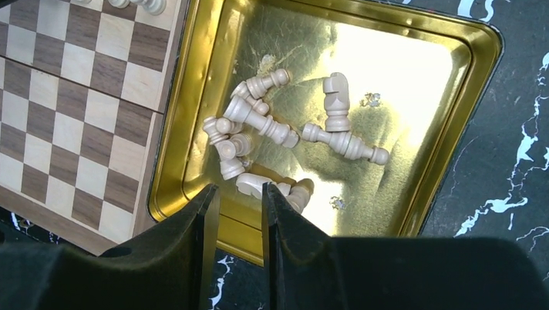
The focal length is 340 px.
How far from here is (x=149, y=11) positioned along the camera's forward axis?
8.83 inches

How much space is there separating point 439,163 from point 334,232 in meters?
0.088

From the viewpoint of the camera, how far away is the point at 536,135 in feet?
0.689

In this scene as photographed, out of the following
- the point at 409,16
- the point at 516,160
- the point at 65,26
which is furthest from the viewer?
the point at 65,26

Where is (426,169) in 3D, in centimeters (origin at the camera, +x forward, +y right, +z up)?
(22.4, 9.9, -1.0)

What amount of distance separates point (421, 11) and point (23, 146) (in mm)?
327

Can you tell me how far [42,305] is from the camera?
0.031 meters

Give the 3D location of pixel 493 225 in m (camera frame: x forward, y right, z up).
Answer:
(0.225, 0.142, -0.046)

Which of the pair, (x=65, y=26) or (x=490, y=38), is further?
(x=65, y=26)

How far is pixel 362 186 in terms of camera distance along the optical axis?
0.237 meters

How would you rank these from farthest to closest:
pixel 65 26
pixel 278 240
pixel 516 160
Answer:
pixel 65 26 → pixel 516 160 → pixel 278 240

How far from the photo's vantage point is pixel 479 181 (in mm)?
222

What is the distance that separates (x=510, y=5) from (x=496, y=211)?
0.413 ft

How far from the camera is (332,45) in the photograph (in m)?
0.226

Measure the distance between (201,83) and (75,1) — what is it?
0.386 ft

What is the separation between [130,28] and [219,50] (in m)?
0.067

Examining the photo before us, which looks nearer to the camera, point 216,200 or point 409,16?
point 216,200

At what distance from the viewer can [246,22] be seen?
23.7 centimetres

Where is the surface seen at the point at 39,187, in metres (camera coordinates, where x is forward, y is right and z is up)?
(0.290, -0.213, -0.029)

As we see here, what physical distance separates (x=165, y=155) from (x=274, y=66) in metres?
0.099

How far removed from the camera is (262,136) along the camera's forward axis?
0.818ft

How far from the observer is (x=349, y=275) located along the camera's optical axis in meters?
0.033
